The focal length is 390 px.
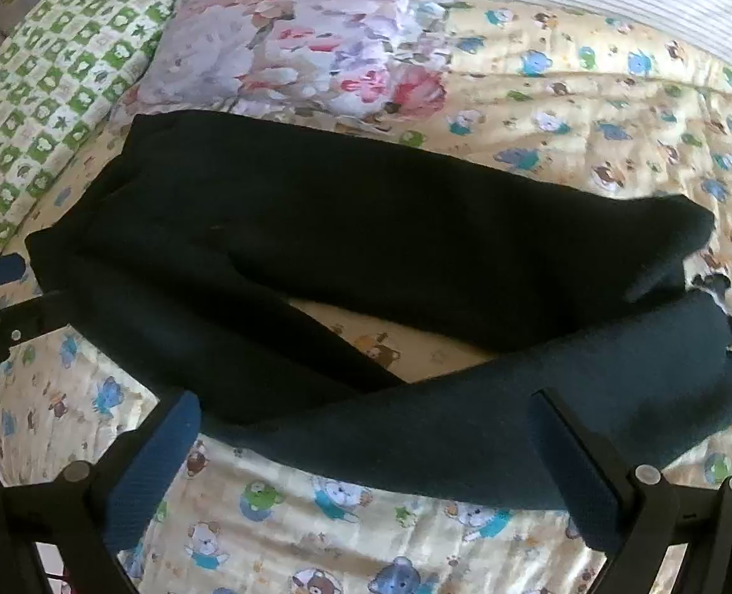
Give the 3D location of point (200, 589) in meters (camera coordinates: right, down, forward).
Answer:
(-0.103, 0.187, 0.178)

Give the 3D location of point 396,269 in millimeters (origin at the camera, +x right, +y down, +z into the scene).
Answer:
(19, -18, 249)

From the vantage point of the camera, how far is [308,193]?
11.55 inches

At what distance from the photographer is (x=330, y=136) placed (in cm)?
31.3

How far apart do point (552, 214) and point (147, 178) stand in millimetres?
350

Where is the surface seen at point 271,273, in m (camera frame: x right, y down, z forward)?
(-0.067, -0.016, 0.272)

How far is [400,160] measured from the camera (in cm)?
28.3

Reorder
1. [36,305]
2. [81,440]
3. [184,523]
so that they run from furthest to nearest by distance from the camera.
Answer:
1. [81,440]
2. [184,523]
3. [36,305]

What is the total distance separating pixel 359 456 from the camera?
164 mm

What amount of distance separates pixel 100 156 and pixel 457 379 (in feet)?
1.719

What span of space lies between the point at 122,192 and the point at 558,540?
0.449 meters

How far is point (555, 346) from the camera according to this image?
0.519 feet

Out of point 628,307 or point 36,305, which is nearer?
point 36,305

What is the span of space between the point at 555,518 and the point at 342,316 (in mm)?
182

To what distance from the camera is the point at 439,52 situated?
34.0 cm

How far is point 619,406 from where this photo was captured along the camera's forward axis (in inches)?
6.13

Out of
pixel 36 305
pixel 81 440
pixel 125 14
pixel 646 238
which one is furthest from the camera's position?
pixel 125 14

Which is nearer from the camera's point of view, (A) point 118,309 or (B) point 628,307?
(B) point 628,307

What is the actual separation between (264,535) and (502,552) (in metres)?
0.135

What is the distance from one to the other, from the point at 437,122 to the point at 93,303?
33.9cm

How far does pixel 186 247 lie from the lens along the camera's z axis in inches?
11.51

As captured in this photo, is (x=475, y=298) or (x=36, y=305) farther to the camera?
(x=475, y=298)

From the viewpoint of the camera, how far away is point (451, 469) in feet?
0.514
